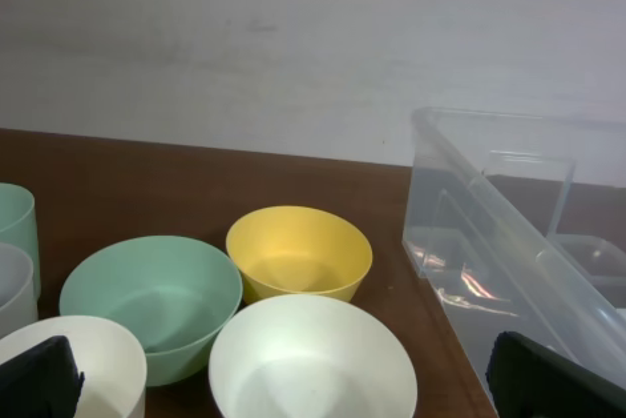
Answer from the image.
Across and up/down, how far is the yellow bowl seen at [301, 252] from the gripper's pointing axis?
1.2 centimeters right; 14.8 centimeters down
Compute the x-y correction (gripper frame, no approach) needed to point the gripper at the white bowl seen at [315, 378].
1.9 centimeters right; 15.9 centimeters down
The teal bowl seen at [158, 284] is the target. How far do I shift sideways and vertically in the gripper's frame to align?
10.4 centimeters left; 13.8 centimeters down
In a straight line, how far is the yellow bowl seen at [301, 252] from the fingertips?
~31.4 centimeters
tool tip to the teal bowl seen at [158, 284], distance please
~27.5 centimeters
